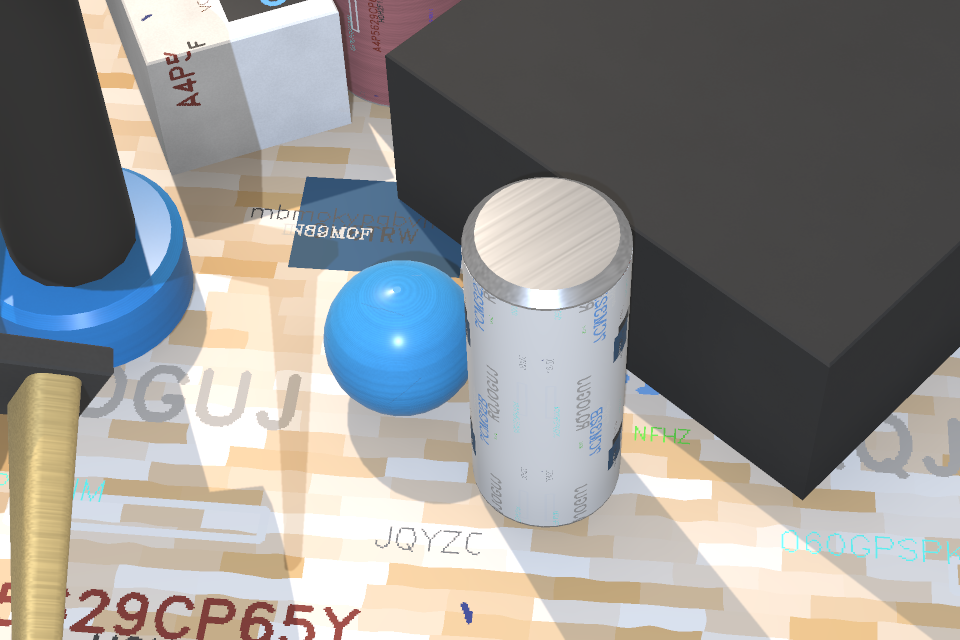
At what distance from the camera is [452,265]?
2.485ft

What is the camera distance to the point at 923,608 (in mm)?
660

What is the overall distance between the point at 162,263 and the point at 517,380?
0.172 metres

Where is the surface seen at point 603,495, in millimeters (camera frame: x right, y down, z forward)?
(44, 62, 678)

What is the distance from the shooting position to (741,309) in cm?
64.0

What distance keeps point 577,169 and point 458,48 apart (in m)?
0.074

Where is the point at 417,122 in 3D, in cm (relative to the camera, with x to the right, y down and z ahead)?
(-2.4, -7.5, 72.7)

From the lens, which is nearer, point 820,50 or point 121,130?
point 820,50

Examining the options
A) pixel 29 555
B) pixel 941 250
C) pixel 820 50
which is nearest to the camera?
pixel 29 555

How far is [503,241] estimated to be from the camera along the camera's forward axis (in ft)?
1.936

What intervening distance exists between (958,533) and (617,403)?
0.136 m

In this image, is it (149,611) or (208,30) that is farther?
(208,30)

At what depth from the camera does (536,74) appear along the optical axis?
0.705 meters

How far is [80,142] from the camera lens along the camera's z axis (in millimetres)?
661

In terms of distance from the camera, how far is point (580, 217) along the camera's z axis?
0.595 m

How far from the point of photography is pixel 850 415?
2.200 ft

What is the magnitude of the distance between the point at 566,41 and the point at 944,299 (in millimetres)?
167
